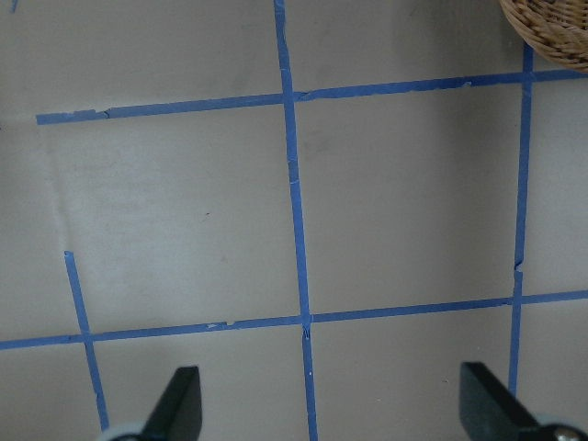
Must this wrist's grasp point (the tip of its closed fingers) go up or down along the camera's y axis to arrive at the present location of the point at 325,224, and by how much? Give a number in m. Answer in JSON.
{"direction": "up", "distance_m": 0.053}

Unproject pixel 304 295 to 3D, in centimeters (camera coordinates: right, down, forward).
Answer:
(0.6, 8.6, 46.6)

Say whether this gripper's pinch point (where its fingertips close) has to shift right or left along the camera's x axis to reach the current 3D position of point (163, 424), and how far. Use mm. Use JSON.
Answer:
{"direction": "left", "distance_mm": 46}

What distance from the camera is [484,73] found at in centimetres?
41.5

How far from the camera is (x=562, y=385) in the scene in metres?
0.501

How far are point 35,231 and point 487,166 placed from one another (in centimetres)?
47.4

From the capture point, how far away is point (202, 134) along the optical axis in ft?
1.387

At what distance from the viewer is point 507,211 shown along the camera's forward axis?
1.473 feet

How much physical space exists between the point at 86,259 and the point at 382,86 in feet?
1.163

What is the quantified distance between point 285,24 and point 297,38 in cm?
1.7

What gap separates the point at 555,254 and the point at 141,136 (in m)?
0.454

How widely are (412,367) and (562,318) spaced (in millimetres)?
178

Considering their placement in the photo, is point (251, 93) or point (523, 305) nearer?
point (251, 93)

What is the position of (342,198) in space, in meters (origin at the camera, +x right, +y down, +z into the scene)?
(0.044, -0.019, 0.442)

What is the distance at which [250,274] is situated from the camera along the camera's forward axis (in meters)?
0.459

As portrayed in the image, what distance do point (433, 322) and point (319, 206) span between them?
0.612 ft

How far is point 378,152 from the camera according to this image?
16.97 inches

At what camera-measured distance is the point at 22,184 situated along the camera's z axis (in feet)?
1.412

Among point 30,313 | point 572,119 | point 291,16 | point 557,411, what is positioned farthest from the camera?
point 557,411

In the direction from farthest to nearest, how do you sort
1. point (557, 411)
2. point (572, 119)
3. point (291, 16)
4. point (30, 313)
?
point (557, 411), point (30, 313), point (572, 119), point (291, 16)

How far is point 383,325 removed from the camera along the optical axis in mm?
477

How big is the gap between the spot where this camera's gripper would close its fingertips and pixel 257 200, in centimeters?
29.6

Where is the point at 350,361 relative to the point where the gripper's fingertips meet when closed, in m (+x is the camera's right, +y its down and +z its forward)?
(0.048, 0.105, 0.328)

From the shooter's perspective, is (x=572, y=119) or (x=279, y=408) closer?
(x=572, y=119)

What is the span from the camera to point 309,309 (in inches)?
18.53

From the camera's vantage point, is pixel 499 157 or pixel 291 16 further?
pixel 499 157

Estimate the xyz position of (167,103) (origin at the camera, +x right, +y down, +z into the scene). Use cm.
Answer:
(-12.9, -11.2, 41.5)
